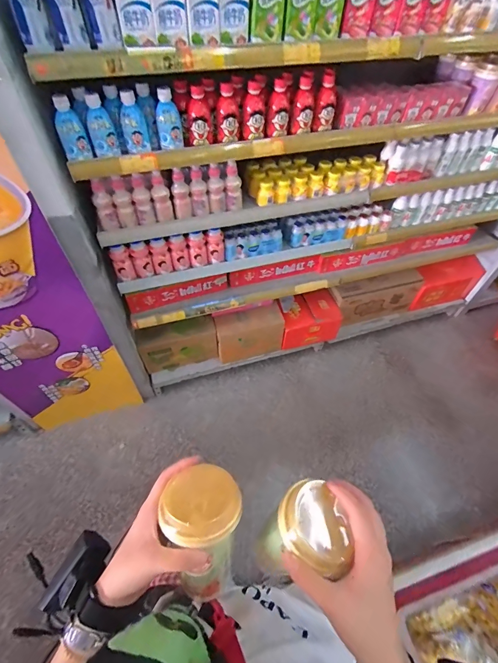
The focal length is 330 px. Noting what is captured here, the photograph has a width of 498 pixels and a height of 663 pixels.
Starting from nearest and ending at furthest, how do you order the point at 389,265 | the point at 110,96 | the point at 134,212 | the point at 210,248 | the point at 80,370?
the point at 110,96
the point at 134,212
the point at 210,248
the point at 80,370
the point at 389,265

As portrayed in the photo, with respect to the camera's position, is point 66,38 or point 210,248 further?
point 210,248

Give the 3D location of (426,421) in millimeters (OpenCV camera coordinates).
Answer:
(858, 435, 1586)

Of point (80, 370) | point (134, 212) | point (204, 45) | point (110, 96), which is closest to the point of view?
point (204, 45)

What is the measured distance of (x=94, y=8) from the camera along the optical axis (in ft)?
2.007

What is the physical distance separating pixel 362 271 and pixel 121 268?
40.72 inches

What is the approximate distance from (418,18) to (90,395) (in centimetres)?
159.0

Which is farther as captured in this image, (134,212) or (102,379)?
(102,379)

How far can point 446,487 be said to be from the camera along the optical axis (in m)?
1.463

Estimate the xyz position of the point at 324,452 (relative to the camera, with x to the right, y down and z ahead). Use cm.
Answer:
(34.8, 55.4, 150.2)

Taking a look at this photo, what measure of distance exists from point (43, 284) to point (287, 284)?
0.902 meters

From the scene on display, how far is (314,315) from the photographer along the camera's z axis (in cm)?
160.4

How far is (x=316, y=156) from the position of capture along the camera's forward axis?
112.2 centimetres

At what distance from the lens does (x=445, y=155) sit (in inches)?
44.53

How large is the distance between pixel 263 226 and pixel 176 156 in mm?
424

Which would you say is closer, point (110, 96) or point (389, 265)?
point (110, 96)

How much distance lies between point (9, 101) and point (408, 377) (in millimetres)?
1898

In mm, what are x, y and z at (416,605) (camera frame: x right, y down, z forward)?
(270, 443, 528)

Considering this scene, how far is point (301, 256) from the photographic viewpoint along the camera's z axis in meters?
1.294

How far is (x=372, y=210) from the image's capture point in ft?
4.208

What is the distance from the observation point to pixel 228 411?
5.290 ft

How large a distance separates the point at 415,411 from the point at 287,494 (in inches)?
60.10

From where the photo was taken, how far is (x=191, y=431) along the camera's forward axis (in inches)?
62.23
